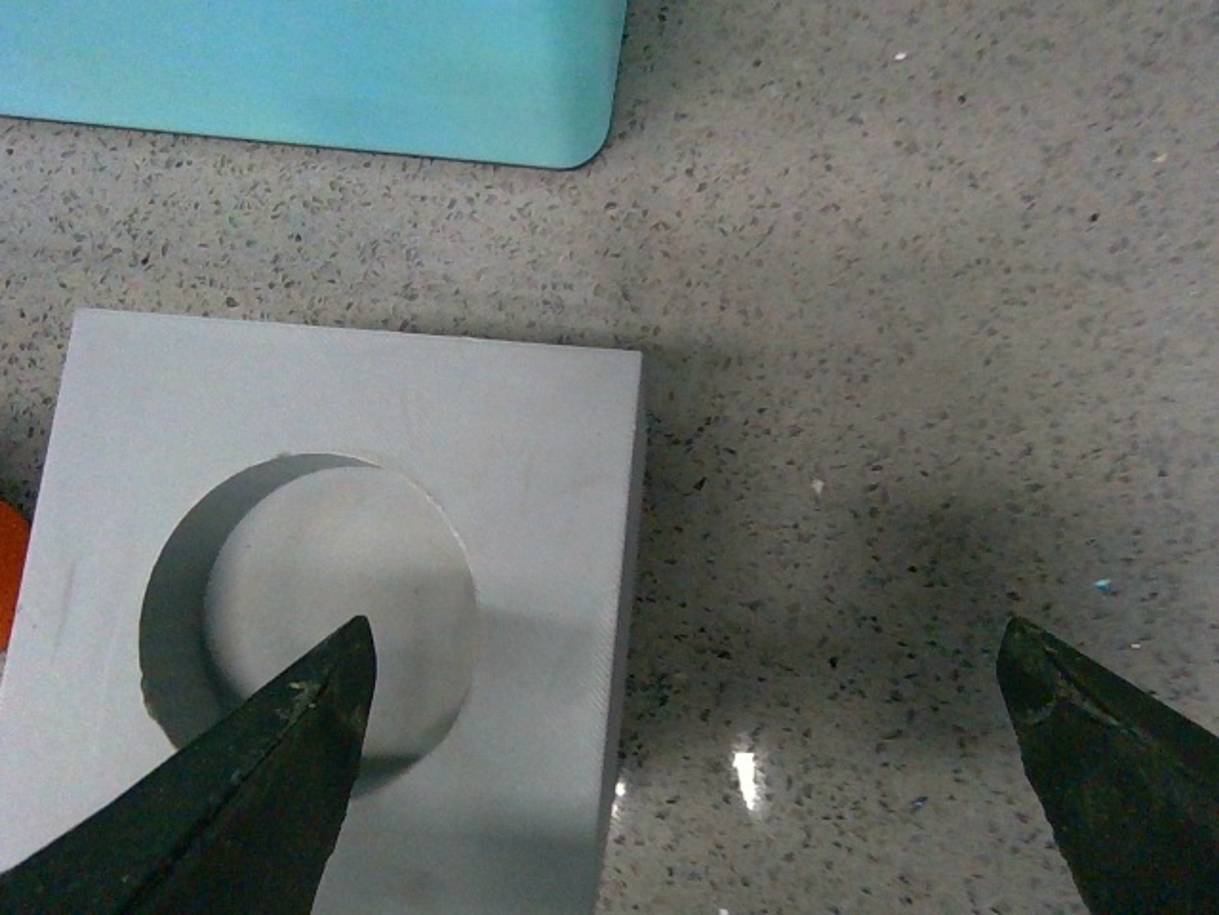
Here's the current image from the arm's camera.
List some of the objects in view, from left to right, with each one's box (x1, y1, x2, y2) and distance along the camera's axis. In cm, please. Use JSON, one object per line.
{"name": "light blue plastic box", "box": [0, 0, 627, 168], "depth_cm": 15.4}
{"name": "gray block with hole", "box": [0, 311, 642, 915], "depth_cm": 11.2}

